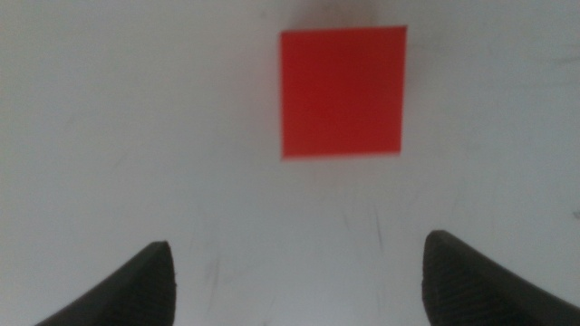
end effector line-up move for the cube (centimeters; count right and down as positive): [+1.8, -4.0]
